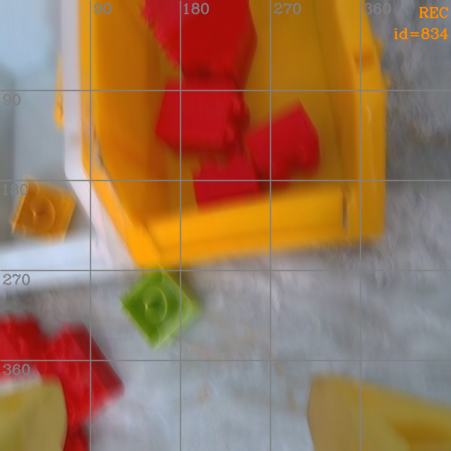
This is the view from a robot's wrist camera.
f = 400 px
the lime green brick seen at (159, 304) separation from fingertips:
13.1 centimeters
